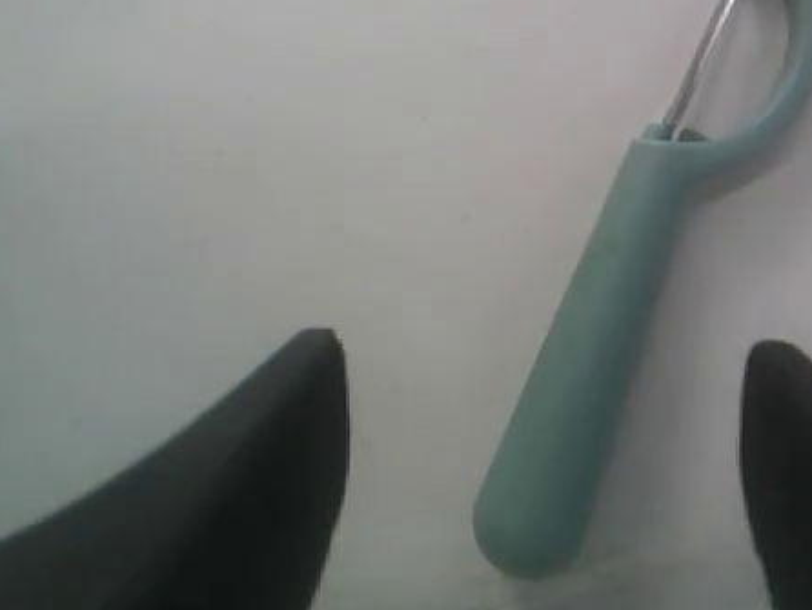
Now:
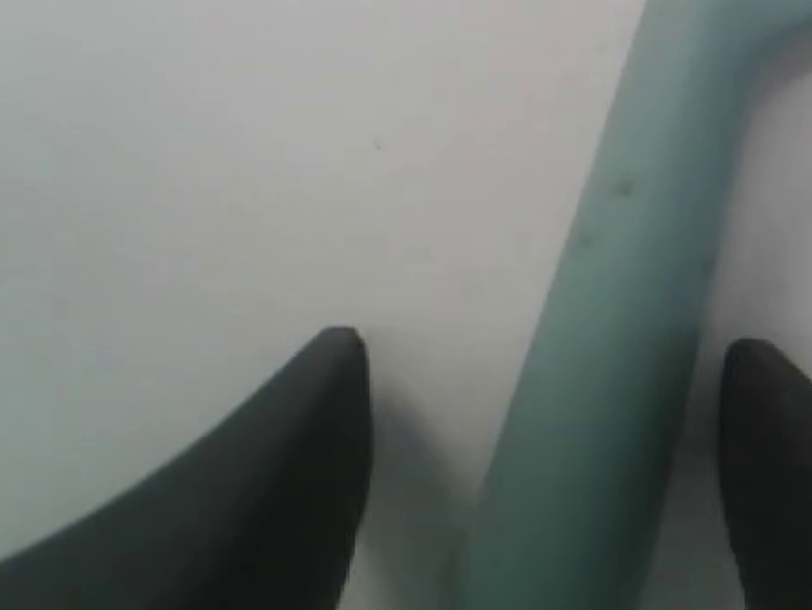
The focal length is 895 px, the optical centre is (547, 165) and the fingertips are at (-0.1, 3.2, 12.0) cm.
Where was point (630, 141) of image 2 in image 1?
[614, 216]
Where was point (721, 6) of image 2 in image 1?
[671, 155]
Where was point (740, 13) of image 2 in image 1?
[681, 160]
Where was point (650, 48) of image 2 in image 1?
[628, 169]
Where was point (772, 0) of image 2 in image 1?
[701, 154]
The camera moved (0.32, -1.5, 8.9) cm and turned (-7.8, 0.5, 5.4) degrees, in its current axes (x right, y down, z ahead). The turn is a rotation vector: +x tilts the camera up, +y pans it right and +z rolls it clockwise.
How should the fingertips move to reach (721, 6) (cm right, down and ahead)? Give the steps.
In image 1: (671, 155)
Lens distortion: small
With the camera's turn undone = (671, 155) rotated by (7.8, -0.5, -5.4) degrees = (657, 21)
Shift in x = 657 - 721 = -64 px
Pixels from centre = 657 - 547 = 110 px
Depth = (focal length × move right - pixels from centre × move ahead) / shift = (895 × 0.32 - 110 × 8.9) / (-64) = (286.4 - 979) / (-64) = -692.6 / (-64) = 10.8 cm
Right of the camera = (x - centre x) × depth / focal length = (721 - 547) × 10.8 / 895 = 2.1 cm
Down from the camera = (y - centre y) × depth / focal length = (6 - 165) × 10.8 / 895 = -1.9 cm
Offset = (right, down, depth) - fingertips = (2.1, -1.9, 10.8) - (-0.1, 3.2, 12.0) = (2.2, -5.1, -1.2) cm
Is that point where the fingertips would close? no
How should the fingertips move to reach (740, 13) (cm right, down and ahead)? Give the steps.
In image 1: (681, 160)
Lens distortion: small
With the camera's turn undone = (681, 160) rotated by (7.8, -0.5, -5.4) degrees = (668, 25)
Shift in x = 668 - 740 = -72 px
Pixels from centre = 668 - 547 = 121 px
Depth = (focal length × move right - pixels from centre × move ahead) / shift = (895 × 0.32 - 121 × 8.9) / (-72) = (286.4 - 1076.9) / (-72) = -790.5 / (-72) = 11.0 cm
Right of the camera = (x - centre x) × depth / focal length = (740 - 547) × 11.0 / 895 = 2.4 cm
Down from the camera = (y - centre y) × depth / focal length = (13 - 165) × 11.0 / 895 = -1.9 cm
Offset = (right, down, depth) - fingertips = (2.4, -1.9, 11.0) - (-0.1, 3.2, 12.0) = (2.5, -5.1, -1.0) cm
Is that point where the fingertips would close? no
